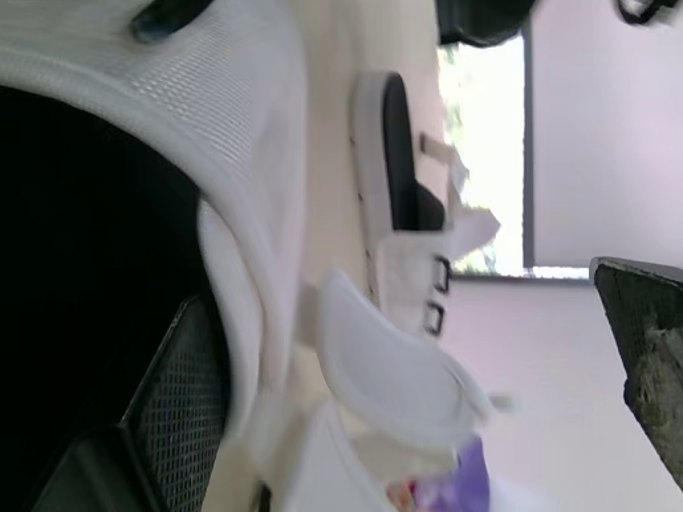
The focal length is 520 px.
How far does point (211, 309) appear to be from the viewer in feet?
0.262

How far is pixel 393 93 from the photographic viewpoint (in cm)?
39.0

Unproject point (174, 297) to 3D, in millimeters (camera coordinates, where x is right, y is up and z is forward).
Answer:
(-24, -6, 76)

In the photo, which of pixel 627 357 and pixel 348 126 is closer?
pixel 627 357

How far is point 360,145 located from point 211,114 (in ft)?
0.964

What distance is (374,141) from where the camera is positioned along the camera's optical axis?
0.367m

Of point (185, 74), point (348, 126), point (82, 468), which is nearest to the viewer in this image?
point (82, 468)

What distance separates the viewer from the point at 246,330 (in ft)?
0.274

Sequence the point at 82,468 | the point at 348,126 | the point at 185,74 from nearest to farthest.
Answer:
1. the point at 82,468
2. the point at 185,74
3. the point at 348,126

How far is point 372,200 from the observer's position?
1.252ft

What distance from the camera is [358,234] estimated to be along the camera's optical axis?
38.7 centimetres

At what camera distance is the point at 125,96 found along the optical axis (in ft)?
0.228

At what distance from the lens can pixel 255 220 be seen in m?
0.082

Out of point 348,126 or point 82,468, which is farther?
point 348,126

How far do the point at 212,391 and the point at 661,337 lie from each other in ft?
0.226

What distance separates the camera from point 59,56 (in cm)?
7.1

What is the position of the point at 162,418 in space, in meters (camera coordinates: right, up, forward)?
(-0.022, -0.020, 0.066)

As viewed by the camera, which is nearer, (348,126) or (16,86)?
(16,86)

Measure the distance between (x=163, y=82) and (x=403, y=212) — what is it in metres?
0.351

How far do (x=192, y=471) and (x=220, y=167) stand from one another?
0.144ft

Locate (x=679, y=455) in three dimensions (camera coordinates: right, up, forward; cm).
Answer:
(4.8, -2.9, 7.2)

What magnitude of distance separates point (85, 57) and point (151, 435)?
0.051 metres
